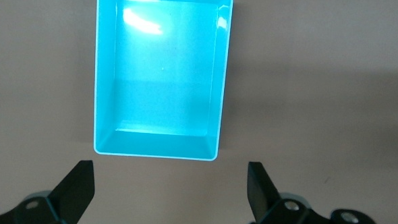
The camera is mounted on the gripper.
[request] How far off are the gripper fingertips from the blue container located at x=161, y=75, in inches?
[reply] 17.0
